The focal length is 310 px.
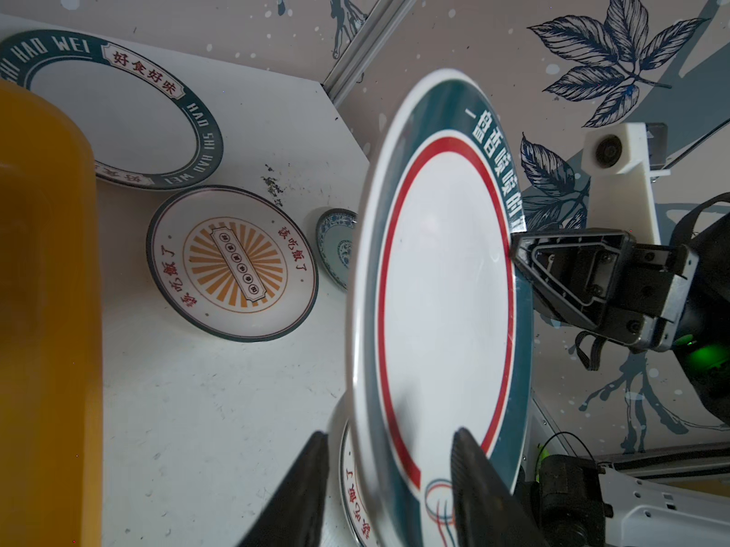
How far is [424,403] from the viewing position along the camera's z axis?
115 mm

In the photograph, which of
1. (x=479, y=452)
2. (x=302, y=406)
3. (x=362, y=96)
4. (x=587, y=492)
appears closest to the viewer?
(x=479, y=452)

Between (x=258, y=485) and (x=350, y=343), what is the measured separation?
0.282m

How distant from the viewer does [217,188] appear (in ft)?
1.210

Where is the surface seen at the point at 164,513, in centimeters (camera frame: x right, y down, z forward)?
(-14.3, 16.2, 23.9)

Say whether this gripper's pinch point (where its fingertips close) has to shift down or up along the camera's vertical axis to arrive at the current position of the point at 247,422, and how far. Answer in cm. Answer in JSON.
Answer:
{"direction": "down", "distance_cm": 7.9}

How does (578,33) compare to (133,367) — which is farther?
(578,33)

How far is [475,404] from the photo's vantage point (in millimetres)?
156

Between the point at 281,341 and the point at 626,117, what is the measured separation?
594 millimetres

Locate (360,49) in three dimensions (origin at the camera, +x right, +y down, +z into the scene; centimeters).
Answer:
(-0.7, -44.6, 64.9)

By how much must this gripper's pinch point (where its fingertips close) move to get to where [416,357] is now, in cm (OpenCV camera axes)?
(1.2, -2.0, 1.7)

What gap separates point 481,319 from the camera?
16.7 cm

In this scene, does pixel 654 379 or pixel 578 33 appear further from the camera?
pixel 654 379

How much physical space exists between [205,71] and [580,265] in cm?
53.3

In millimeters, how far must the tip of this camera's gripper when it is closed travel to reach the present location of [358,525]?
282

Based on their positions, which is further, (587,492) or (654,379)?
(654,379)

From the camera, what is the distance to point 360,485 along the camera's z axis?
0.222 feet

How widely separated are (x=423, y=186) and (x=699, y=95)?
1.875 ft

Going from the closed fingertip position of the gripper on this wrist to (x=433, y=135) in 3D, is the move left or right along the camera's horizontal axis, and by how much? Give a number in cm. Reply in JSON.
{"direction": "right", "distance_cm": 1.8}

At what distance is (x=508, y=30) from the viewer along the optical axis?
19.75 inches

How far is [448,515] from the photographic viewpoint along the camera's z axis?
11.4 centimetres

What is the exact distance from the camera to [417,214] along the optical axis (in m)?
0.114

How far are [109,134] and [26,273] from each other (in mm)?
154

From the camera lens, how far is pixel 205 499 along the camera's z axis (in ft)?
0.840

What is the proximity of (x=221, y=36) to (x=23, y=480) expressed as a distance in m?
0.532

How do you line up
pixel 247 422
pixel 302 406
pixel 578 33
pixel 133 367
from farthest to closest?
1. pixel 578 33
2. pixel 302 406
3. pixel 247 422
4. pixel 133 367

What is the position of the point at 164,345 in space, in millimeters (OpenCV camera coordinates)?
(-172, 58, 283)
